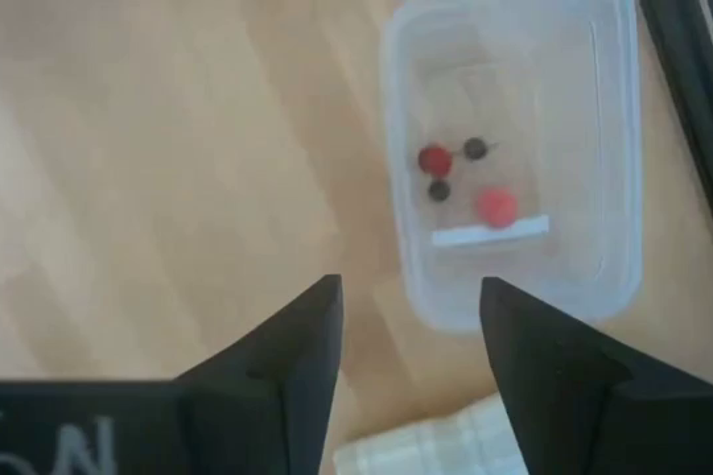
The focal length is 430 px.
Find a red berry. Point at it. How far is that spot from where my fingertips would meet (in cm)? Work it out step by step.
Where the fingertips would meet: pixel (412, 309), depth: about 10.9 cm
Red berry: pixel (435, 157), depth: about 29.7 cm
Forward = object depth - fingertip depth = 29.7 - 10.9 = 18.8 cm
Right of the fingertips: about 3.4 cm
Down from the fingertips: about -7.3 cm
Total distance = sqrt(forward^2 + right^2 + down^2) = sqrt(18.8^2 + 3.4^2 + (-7.3)^2) = 20.5 cm
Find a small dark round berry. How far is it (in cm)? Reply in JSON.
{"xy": [439, 190], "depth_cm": 30.1}
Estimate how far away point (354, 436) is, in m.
0.34
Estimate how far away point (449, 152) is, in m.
0.29
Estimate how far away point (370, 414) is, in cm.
33.5
